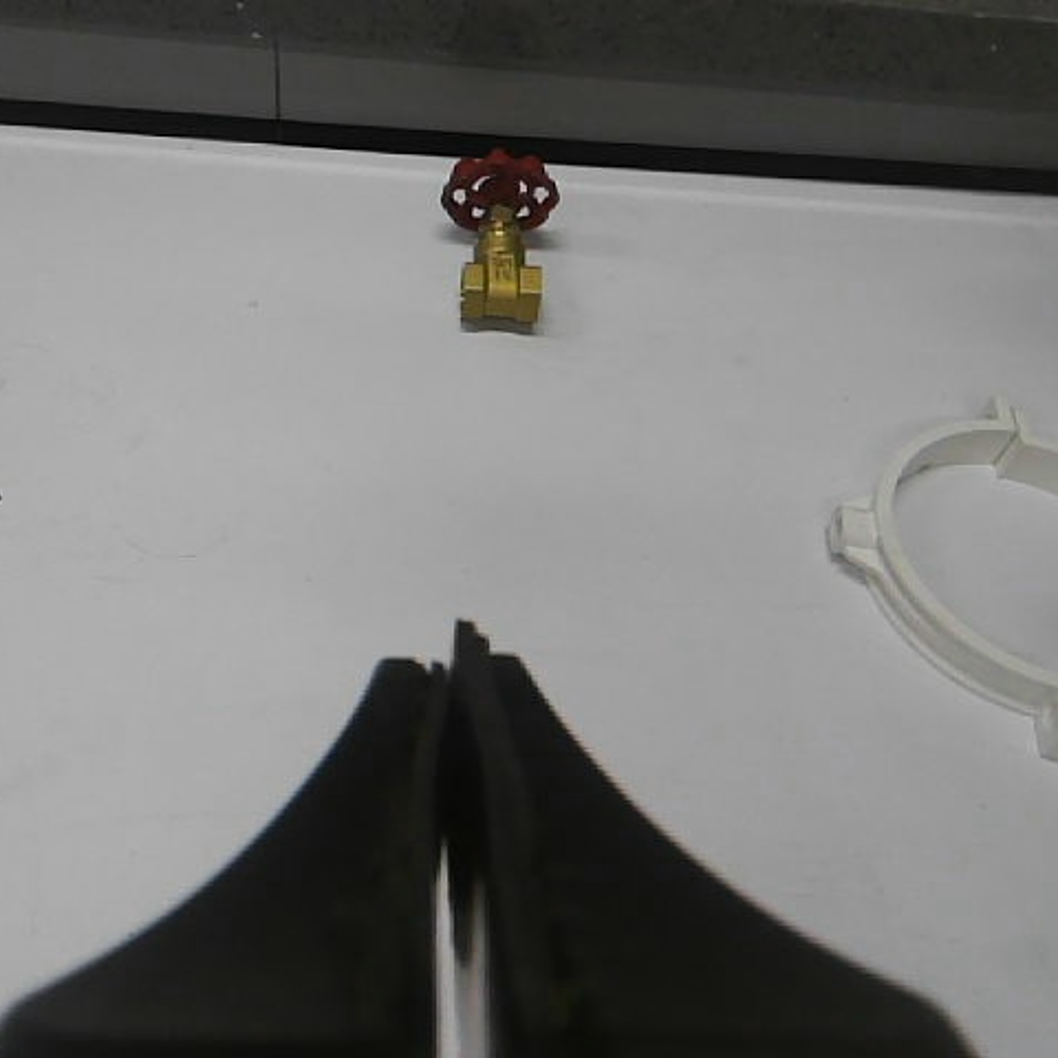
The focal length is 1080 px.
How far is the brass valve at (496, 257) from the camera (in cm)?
46.5
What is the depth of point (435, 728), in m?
0.103
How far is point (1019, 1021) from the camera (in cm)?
31.0
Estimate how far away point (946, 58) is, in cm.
49.0
